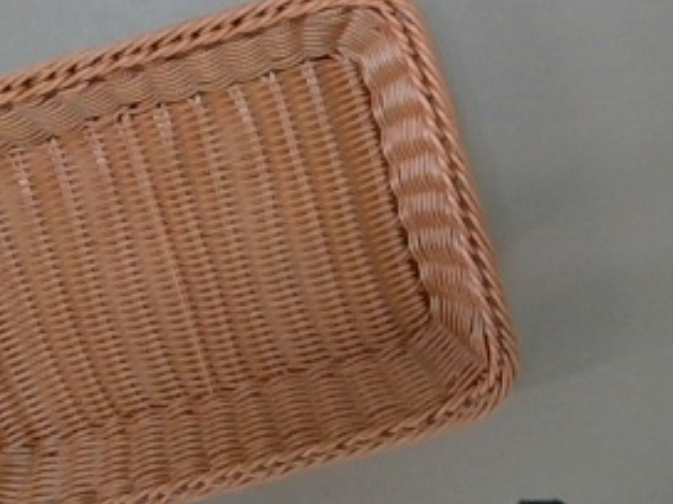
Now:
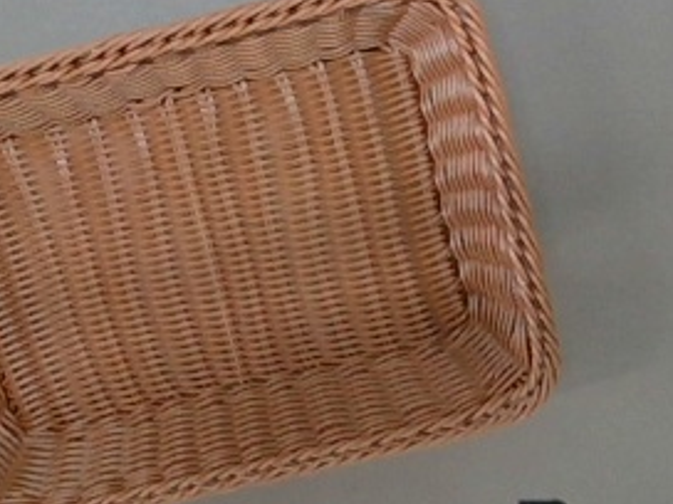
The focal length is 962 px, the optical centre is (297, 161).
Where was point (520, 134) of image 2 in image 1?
[470, 135]
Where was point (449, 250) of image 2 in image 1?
[408, 252]
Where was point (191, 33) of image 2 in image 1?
[138, 49]
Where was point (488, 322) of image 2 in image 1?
[449, 322]
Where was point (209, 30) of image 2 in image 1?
[155, 46]
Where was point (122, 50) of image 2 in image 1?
[72, 69]
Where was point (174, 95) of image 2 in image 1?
[130, 111]
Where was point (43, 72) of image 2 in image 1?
out of view
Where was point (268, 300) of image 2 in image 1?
[232, 309]
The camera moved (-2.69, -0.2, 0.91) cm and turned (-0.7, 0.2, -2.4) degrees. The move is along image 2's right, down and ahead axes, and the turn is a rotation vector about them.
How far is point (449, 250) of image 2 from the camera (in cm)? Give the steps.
In image 1: (408, 252)
Lens distortion: small
With the camera's turn undone = (408, 252) rotated by (0.7, -0.2, 2.4) degrees = (401, 245)
Disparity in x = 401 − 449 = -48 px
Pixels from centre = 401 − 297 = 104 px
Depth = (focal length × move right − pixels from centre × move ahead) / disparity = (962 × (-2.69) − 104 × 0.91) / (-48) = (-2587.78 − 94.64) / (-48) = -2682.42 / (-48) = 55.9 cm
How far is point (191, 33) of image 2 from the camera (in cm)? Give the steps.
In image 1: (138, 49)
Lens distortion: small
With the camera's turn undone = (138, 49) rotated by (0.7, -0.2, 2.4) degrees = (139, 30)
Disparity in x = 139 − 191 = -52 px
Pixels from centre = 139 − 297 = -158 px
Depth = (focal length × move right − pixels from centre × move ahead) / disparity = (962 × (-2.69) − (-158) × 0.91) / (-52) = (-2587.78 − (-143.78)) / (-52) = -2444 / (-52) = 47.0 cm
